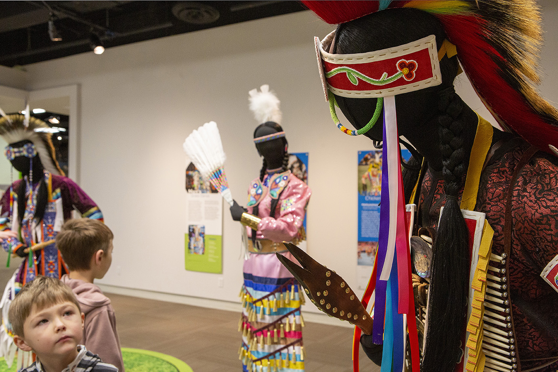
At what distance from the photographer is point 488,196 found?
0.86m

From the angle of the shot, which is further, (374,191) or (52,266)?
(374,191)

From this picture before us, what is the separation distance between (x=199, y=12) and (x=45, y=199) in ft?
10.4

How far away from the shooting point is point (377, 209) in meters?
4.72

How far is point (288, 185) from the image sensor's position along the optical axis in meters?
2.74

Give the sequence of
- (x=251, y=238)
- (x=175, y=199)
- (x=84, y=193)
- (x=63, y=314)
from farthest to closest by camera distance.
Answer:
(x=175, y=199)
(x=84, y=193)
(x=251, y=238)
(x=63, y=314)

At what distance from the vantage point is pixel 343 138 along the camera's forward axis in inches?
192

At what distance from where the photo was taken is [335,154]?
4.93m

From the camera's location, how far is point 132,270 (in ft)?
20.9

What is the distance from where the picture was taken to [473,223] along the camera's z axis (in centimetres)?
85

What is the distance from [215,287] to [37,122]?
3.06 meters

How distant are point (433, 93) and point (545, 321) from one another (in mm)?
491

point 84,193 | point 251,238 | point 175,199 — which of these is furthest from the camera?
point 175,199

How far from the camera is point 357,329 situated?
1069 millimetres

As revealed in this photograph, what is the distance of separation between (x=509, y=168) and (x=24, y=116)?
3.51m

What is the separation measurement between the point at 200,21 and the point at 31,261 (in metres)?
3.74

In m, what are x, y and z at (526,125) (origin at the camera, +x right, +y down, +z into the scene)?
(0.51, -0.13, 0.89)

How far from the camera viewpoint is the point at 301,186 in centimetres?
275

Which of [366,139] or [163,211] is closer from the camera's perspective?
[366,139]

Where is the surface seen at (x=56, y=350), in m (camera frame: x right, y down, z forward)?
(-0.67, 0.50, 1.31)

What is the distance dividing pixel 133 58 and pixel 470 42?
6.41 m

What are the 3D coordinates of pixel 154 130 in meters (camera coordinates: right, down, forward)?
(-1.80, -0.81, 6.24)

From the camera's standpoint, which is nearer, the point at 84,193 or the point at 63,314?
the point at 63,314
